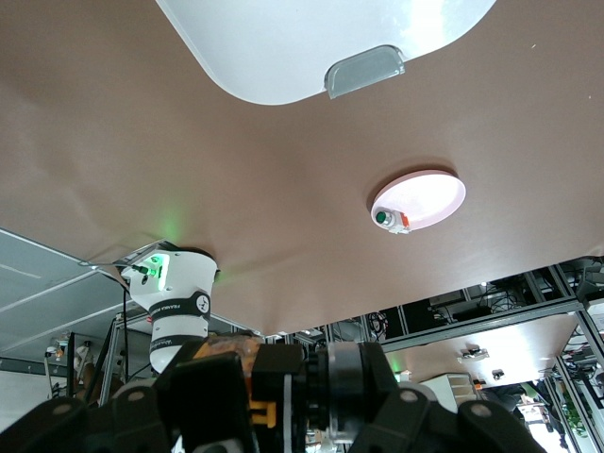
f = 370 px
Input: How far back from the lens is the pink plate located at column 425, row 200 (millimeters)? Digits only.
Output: 704
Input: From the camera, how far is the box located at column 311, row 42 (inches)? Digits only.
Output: 10.6
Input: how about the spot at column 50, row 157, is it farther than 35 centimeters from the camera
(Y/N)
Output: Y
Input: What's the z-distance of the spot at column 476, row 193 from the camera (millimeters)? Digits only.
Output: 720
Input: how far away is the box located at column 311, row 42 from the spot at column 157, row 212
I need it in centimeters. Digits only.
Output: 48.8
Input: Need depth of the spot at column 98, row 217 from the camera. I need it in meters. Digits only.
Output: 0.650
